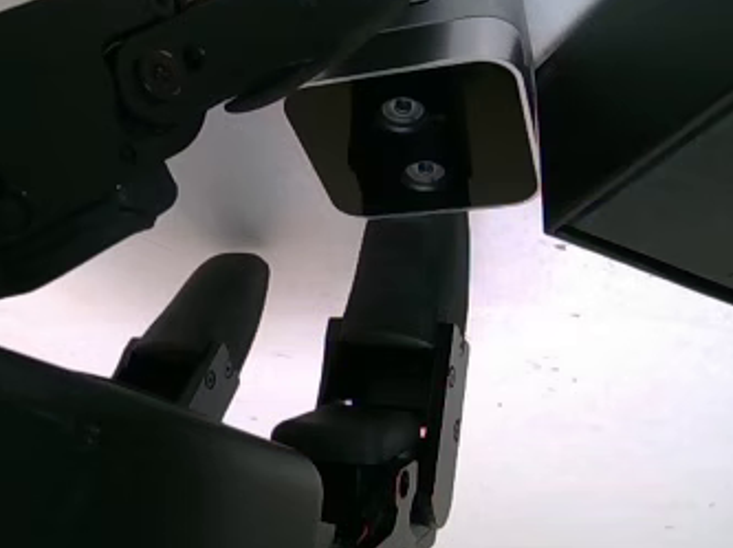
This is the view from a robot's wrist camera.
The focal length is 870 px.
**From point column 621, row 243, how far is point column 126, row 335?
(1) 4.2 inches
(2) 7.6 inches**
(2) 7.6 inches

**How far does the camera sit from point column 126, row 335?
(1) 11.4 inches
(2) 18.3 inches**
(1) 11.4 inches

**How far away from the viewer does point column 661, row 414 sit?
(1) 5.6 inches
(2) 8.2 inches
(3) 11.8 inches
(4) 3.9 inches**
(3) 11.8 inches

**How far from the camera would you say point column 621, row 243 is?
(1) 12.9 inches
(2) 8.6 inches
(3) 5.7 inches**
(3) 5.7 inches

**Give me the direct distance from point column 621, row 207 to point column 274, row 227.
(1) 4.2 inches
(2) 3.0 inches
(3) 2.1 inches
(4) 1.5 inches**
(1) 4.2 inches

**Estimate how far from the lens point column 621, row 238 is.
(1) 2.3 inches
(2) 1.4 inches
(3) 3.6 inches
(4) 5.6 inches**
(4) 5.6 inches

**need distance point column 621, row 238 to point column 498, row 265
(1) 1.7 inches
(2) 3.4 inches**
(2) 3.4 inches

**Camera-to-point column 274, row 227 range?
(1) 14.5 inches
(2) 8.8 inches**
(2) 8.8 inches

